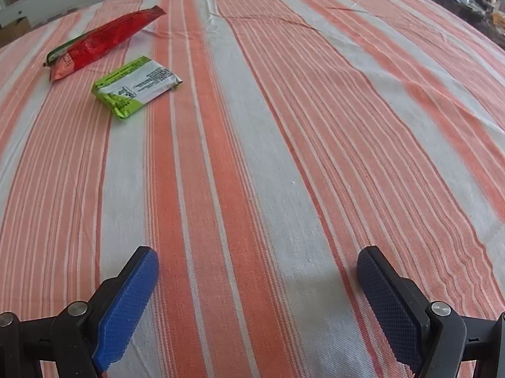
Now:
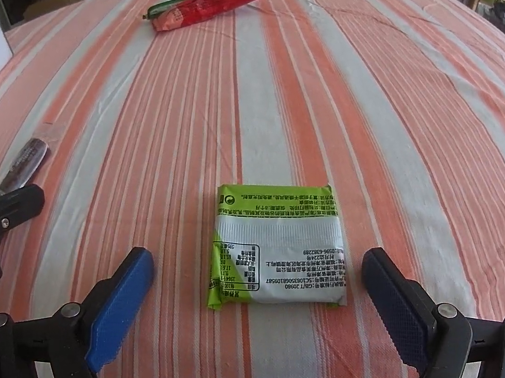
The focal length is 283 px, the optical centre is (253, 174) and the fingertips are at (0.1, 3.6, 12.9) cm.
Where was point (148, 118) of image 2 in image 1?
[32, 187]
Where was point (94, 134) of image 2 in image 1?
out of view
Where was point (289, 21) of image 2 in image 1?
[180, 43]
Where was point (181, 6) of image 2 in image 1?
[71, 50]
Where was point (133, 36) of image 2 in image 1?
[35, 88]
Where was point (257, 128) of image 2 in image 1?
[118, 189]
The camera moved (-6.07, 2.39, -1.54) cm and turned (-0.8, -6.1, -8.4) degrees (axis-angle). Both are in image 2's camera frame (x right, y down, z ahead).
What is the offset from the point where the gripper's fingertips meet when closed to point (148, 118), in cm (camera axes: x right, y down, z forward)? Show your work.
Match in image 1: (32, 187)
Lens distortion: too large to triangulate
Depth ~ 17.5 cm
Right of the camera ~ -6.9 cm
Down from the camera ~ -3.7 cm
From the fingertips = (right, down, depth) - fingertips = (-6.9, -3.7, 17.5) - (0.1, 3.6, 12.9) = (-7.0, -7.3, 4.6) cm
Would the fingertips close on that exact spot? no
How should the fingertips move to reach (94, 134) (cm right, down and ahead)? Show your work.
Match in image 1: out of view, so can't triangulate
Depth ~ 16.7 cm
Right of the camera ~ -10.6 cm
Down from the camera ~ -2.6 cm
From the fingertips = (right, down, depth) - fingertips = (-10.6, -2.6, 16.7) - (0.1, 3.6, 12.9) = (-10.7, -6.2, 3.8) cm
Would the fingertips close on that exact spot? no
